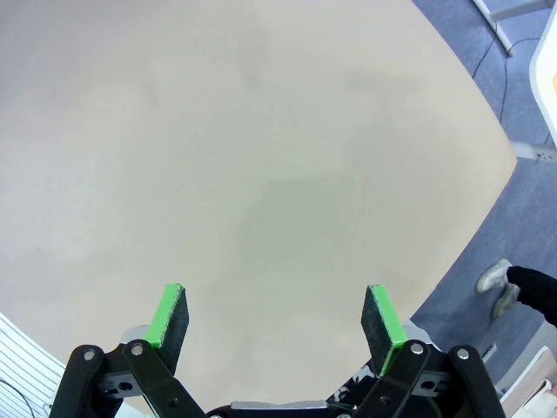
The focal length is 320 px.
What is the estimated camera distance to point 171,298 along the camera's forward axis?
0.370 feet

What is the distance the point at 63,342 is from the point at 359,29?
0.481 m

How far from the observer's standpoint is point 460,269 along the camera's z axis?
4.729ft

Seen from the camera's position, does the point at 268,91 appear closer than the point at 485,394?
No

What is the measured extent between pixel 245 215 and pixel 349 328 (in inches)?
7.39

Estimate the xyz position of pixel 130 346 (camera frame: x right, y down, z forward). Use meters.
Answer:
(-0.047, 0.041, 0.085)

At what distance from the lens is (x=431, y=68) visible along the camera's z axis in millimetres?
300

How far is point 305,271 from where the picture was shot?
324mm

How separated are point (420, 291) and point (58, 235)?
424 millimetres

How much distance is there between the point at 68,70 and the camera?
0.753 ft

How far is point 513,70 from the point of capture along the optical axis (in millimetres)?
1282

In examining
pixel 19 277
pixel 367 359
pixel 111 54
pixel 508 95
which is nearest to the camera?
pixel 111 54

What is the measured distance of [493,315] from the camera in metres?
1.615

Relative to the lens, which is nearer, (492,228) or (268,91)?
(268,91)

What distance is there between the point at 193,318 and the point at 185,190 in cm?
13.6

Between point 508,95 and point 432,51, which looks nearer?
point 432,51

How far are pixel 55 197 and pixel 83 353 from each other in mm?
246

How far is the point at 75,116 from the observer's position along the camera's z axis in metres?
0.242

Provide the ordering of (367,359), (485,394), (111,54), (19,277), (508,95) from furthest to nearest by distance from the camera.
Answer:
(508,95), (367,359), (19,277), (111,54), (485,394)

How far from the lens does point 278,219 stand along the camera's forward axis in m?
0.305

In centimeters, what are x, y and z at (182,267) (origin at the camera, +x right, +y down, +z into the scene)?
(-9.5, 5.1, 29.7)

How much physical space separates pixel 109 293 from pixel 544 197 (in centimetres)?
227.2

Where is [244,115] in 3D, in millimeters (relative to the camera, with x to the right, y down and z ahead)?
(-32, -92, 276)
